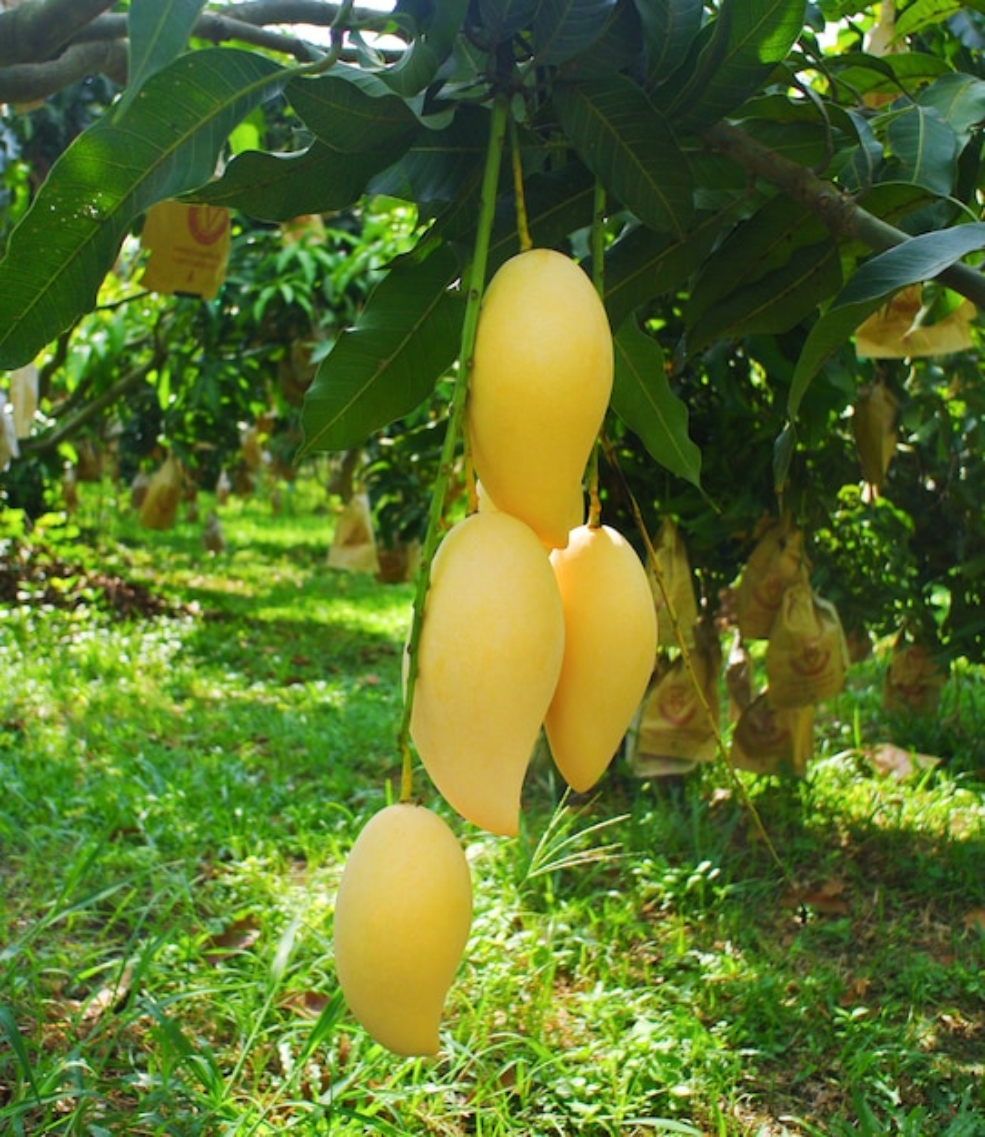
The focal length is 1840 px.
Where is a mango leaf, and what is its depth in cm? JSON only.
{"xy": [295, 180], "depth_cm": 92.1}
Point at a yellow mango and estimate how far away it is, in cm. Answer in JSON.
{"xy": [487, 665], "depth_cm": 76.8}
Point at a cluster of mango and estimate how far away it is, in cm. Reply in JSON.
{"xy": [504, 642], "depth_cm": 76.8}
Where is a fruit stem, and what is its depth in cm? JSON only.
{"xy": [453, 424], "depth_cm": 78.8}
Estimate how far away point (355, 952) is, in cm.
78.6
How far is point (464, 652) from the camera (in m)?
0.772
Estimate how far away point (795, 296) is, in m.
1.084
